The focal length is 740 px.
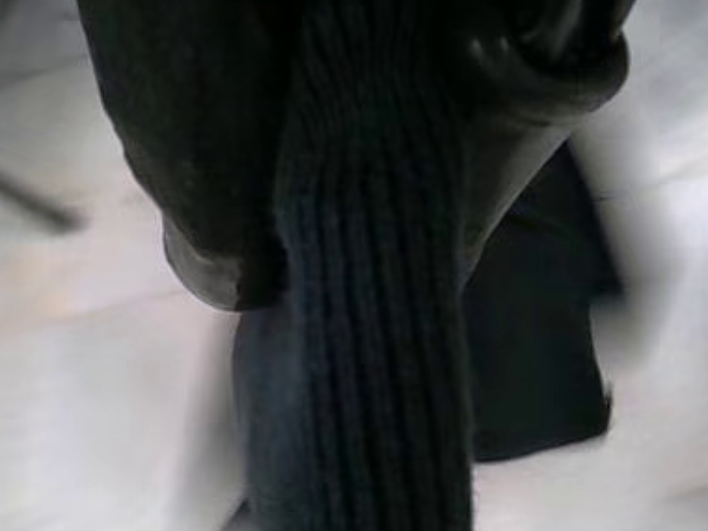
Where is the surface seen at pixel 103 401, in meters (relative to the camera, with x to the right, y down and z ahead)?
(-0.283, 0.153, 0.813)

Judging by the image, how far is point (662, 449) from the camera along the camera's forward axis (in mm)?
649

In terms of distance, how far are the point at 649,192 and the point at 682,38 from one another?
0.15m

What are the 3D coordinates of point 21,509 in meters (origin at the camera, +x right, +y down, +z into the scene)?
(-0.384, 0.281, 0.809)

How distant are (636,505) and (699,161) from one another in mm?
313

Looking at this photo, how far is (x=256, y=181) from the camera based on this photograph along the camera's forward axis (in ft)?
0.21

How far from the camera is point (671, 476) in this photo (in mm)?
643

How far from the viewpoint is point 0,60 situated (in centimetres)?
93.3

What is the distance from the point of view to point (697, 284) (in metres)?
0.68

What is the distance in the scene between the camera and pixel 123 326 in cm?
82.5

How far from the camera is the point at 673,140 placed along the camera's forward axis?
0.71 m

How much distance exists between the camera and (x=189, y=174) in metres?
0.06

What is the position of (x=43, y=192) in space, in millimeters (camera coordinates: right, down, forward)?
(-372, -87, 882)

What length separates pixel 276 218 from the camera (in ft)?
0.20

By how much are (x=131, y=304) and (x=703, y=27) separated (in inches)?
25.01
